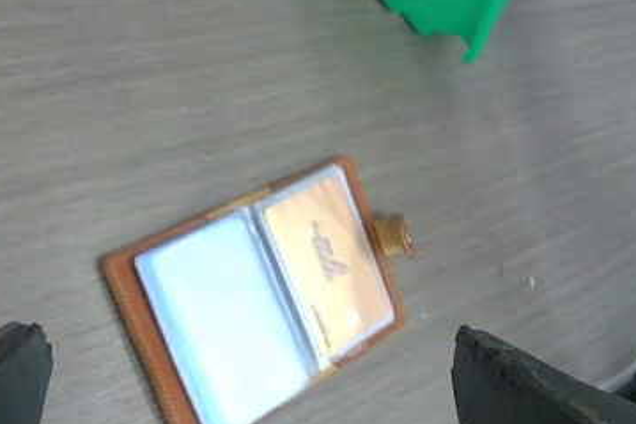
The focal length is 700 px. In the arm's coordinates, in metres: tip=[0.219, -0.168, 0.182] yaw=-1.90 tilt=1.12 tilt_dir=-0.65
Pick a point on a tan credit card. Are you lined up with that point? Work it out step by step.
Tan credit card: pixel (316, 229)
Going straight down, the gripper lands at: (28, 347)
Gap right in the picture ≈ 0.144 m
Gap up in the picture ≈ 0.062 m
Picture right, in the arm's axes = (cos(yaw), sin(yaw)) = (cos(-1.90), sin(-1.90)) = (-0.323, -0.946)
Picture up, in the arm's axes = (-sin(yaw), cos(yaw)) = (0.946, -0.323)
Move = gap right × picture right + gap up × picture up = 0.144 × (-0.323, -0.946) + 0.062 × (0.946, -0.323) = (0.012, -0.156) m
New position = tip + move = (0.219, -0.168) + (0.012, -0.156) = (0.231, -0.324) m
Length of the move = √(0.012² + (-0.156)²) = 0.156 m
Lined up (within 0.02 m)? 0.156 ≥ 0.02, so no
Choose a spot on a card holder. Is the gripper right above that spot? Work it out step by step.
Card holder: pixel (255, 297)
Going straight down, the gripper lands at: (28, 347)
Gap right in the picture ≈ 0.107 m
Gap up in the picture ≈ 0.025 m
Picture right, in the arm's axes = (cos(yaw), sin(yaw)) = (cos(-1.90), sin(-1.90)) = (-0.323, -0.946)
Picture up, in the arm's axes = (-sin(yaw), cos(yaw)) = (0.946, -0.323)
Move = gap right × picture right + gap up × picture up = 0.107 × (-0.323, -0.946) + 0.025 × (0.946, -0.323) = (-0.011, -0.109) m
New position = tip + move = (0.219, -0.168) + (-0.011, -0.109) = (0.208, -0.277) m
Length of the move = √((-0.011)² + (-0.109)²) = 0.110 m
Lined up (within 0.02 m)? 0.110 ≥ 0.02, so no
